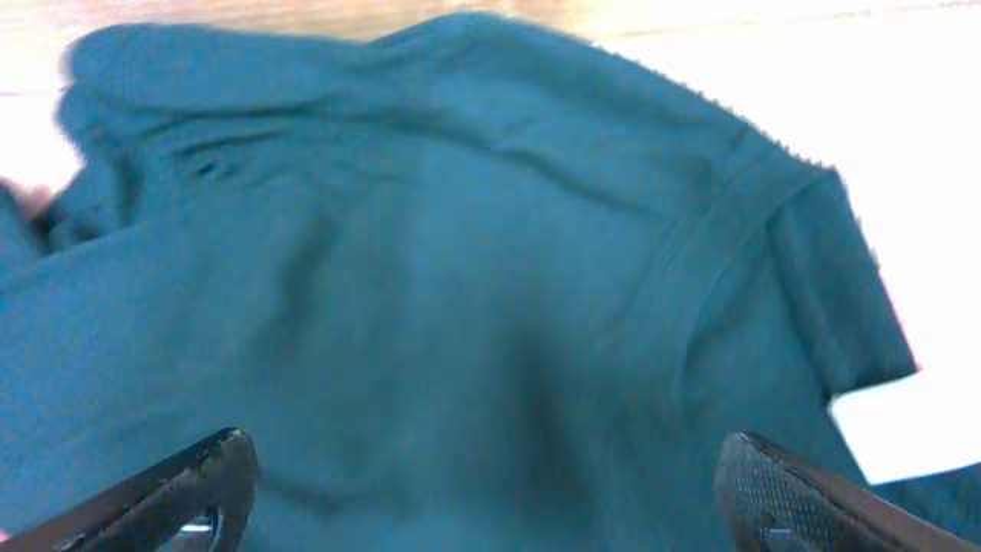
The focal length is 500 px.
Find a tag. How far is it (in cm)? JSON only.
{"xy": [908, 420], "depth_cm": 17.6}
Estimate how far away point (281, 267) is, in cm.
25.3
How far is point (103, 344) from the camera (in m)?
0.252
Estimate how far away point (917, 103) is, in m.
0.193
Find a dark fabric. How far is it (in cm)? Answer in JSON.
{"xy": [426, 252], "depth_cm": 23.8}
